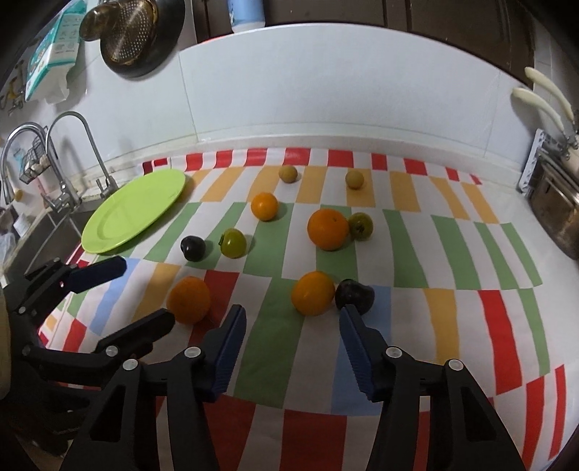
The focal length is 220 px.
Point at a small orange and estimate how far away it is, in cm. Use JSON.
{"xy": [265, 205], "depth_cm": 24.1}
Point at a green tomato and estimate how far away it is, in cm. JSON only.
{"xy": [233, 242], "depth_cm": 20.8}
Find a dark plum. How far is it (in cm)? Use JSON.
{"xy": [354, 295], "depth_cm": 15.7}
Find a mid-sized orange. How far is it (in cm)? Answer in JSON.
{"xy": [312, 292], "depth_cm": 16.0}
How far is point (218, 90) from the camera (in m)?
0.306
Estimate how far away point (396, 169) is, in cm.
32.6
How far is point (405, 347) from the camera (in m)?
0.144
